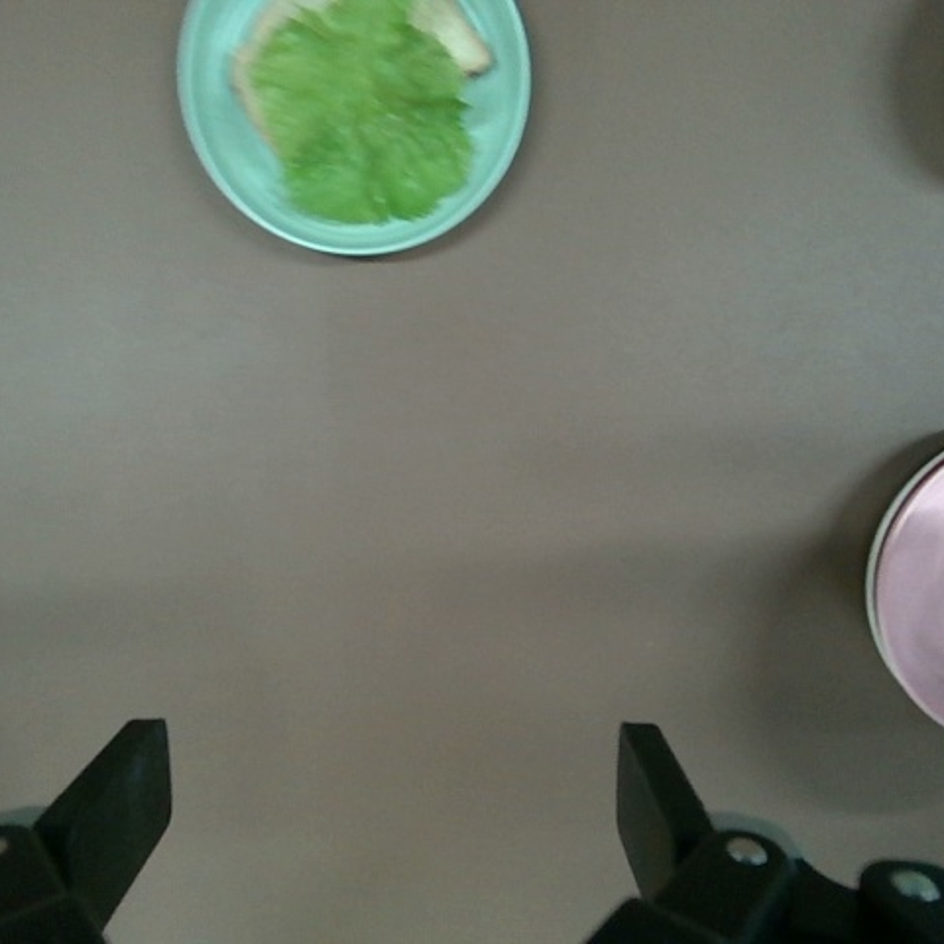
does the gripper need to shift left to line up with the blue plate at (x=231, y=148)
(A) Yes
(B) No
A
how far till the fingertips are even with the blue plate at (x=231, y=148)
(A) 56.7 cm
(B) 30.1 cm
B
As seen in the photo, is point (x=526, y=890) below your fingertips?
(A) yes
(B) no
A
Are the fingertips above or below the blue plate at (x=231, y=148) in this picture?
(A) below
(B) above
A
